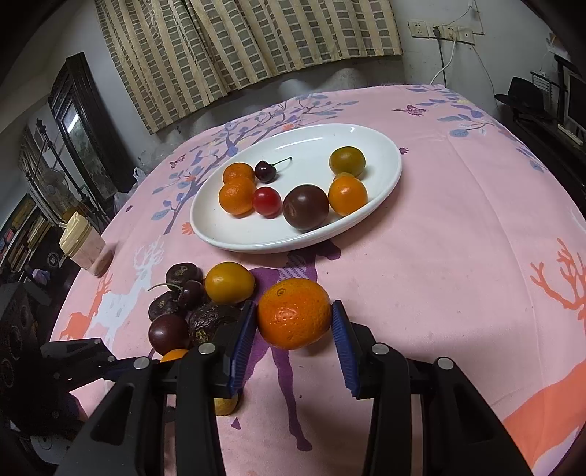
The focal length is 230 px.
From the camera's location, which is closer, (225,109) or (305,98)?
(305,98)

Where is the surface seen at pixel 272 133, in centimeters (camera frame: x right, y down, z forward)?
(-4.6, -24.0, 42.2)

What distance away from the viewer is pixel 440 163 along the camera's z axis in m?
0.21

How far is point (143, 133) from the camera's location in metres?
1.12

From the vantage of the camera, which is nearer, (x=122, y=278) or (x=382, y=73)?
(x=122, y=278)

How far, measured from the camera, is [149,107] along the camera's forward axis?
36.33 inches

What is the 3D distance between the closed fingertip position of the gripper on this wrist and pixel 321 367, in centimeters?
4.2

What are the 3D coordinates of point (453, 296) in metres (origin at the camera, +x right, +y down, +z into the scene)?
(0.108, 0.032, 0.124)

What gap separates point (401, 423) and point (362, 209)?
143mm

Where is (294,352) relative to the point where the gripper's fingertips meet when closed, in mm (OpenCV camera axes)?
(-1, 33, 13)

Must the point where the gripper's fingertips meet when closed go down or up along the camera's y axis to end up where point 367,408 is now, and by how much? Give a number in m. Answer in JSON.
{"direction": "down", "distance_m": 0.056}

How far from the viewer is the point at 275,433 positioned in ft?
0.35

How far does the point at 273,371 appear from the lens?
0.451 feet

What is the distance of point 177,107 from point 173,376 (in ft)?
4.33

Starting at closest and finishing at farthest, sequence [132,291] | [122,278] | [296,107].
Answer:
1. [132,291]
2. [122,278]
3. [296,107]

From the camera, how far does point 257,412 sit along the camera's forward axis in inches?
4.72

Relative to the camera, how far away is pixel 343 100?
46.8 cm

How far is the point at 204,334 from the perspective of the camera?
0.13 metres

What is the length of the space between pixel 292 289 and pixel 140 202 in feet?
1.70

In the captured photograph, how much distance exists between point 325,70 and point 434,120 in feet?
2.52

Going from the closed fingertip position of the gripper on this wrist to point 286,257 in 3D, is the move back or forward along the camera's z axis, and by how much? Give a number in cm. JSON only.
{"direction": "forward", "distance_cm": 7.1}

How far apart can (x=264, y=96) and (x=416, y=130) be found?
2.989ft

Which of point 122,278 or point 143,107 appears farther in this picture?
point 143,107

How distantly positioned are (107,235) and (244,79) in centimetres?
79.4

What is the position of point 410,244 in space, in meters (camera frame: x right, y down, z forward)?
(0.092, -0.004, 0.163)

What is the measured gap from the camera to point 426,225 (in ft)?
0.55

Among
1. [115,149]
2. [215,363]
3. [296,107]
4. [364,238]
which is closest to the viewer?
[215,363]
